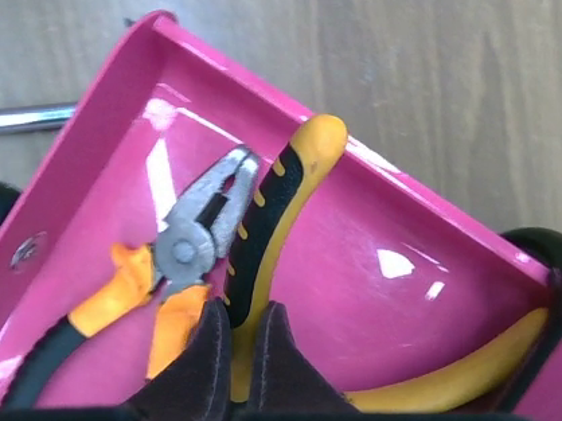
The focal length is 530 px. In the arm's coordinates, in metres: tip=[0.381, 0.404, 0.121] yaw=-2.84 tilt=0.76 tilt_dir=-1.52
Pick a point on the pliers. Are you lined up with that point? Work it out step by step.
Pliers: pixel (205, 218)
Where the gripper would land if it went straight down: (230, 285)
Gap right in the image ≈ -0.008 m
Gap up in the image ≈ 0.024 m
Image right, in the arm's axes = (cos(yaw), sin(yaw)) = (cos(-2.84), sin(-2.84)) = (-0.955, -0.297)
Image up, in the arm's axes = (-sin(yaw), cos(yaw)) = (0.297, -0.955)
Move = gap right × image right + gap up × image up = -0.008 × (-0.955, -0.297) + 0.024 × (0.297, -0.955) = (0.015, -0.021) m
Goal = tip + move = (0.381, 0.404) + (0.015, -0.021) = (0.396, 0.383) m
Distance to move = √(0.015² + (-0.021)²) = 0.026 m
Lined up (within 0.02 m)? 0.026 ≥ 0.02, so no
